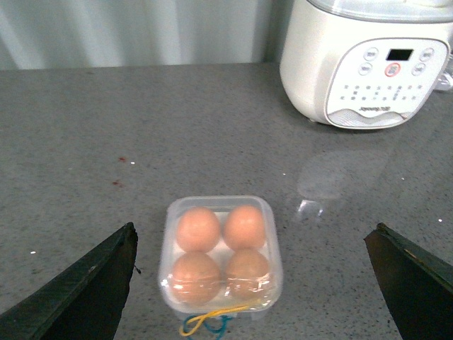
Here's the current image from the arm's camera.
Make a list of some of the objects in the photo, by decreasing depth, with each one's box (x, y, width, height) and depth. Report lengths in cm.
1. white rice cooker: [280, 0, 173, 129]; 34.7 cm
2. brown egg: [224, 205, 41, 45]; 24.5 cm
3. brown egg: [176, 207, 45, 45]; 24.3 cm
4. clear plastic container: [159, 196, 124, 123]; 22.1 cm
5. brown egg: [225, 249, 45, 51]; 21.9 cm
6. yellow rubber band: [179, 305, 74, 31]; 21.1 cm
7. brown egg: [170, 252, 51, 53]; 21.1 cm

